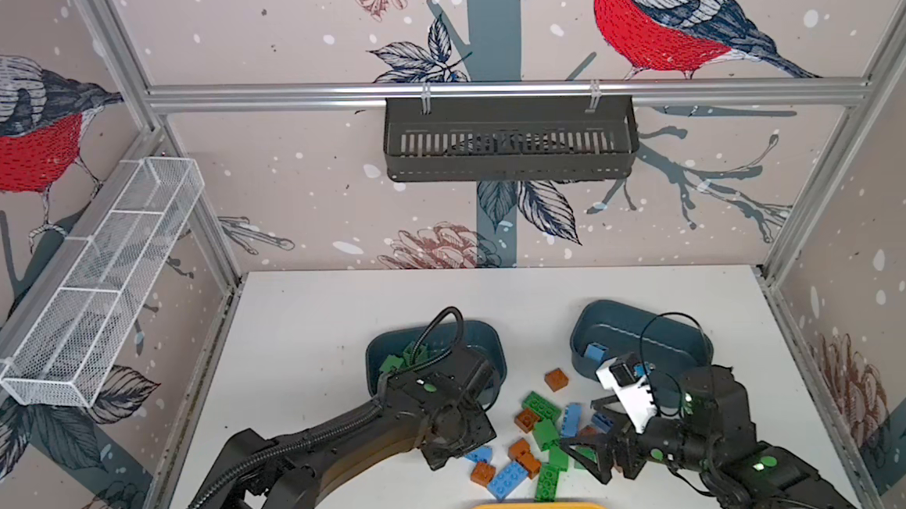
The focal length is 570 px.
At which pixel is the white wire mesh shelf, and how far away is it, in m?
(73, 342), 0.731 m
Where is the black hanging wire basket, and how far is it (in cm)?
(470, 139), 110.0 cm
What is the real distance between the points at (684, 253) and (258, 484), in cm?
104.1
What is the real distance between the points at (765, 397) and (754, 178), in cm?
42.9
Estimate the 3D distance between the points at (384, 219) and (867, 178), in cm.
92.0
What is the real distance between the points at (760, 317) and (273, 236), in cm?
104.9
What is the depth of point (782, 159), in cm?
108.4
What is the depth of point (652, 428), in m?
0.699
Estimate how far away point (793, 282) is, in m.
1.250
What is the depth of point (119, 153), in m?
0.938
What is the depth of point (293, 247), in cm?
125.1
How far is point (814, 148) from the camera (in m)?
1.070
